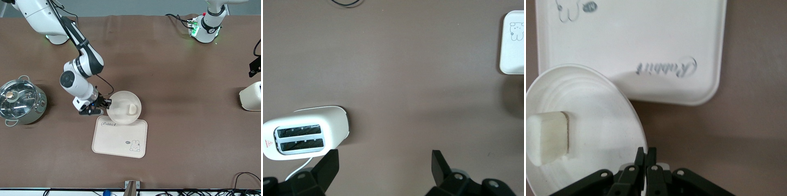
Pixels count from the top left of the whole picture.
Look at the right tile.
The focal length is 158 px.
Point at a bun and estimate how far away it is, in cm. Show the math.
Location: (546, 137)
Opposite edges: (547, 112), (547, 163)
Size in the image = 163 - 112 = 51 px
Real size ~ 5.8 cm
Depth = focal length * real size / size in the image = 158 * 5.8 / 51 = 18.0 cm
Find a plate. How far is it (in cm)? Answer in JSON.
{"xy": [595, 122], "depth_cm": 18.5}
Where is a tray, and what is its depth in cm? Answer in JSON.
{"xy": [631, 37], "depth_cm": 22.7}
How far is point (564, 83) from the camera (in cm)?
18.2
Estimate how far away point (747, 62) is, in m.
0.191
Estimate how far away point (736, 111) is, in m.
0.199
